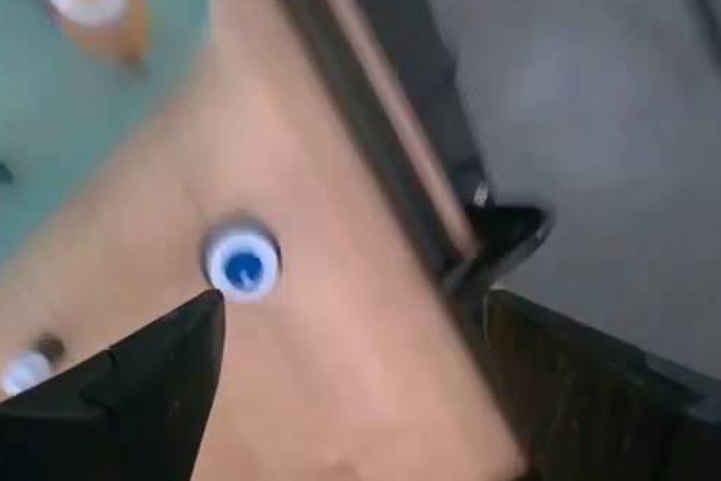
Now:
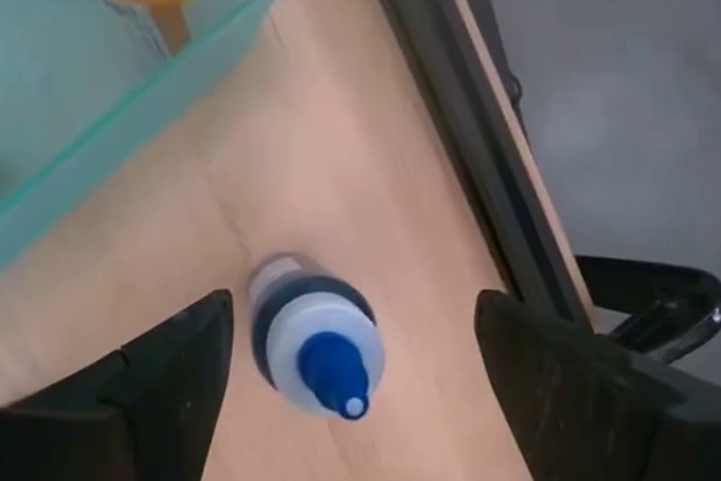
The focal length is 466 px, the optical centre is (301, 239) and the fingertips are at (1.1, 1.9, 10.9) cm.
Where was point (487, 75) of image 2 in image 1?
[377, 79]
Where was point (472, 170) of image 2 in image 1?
[376, 159]
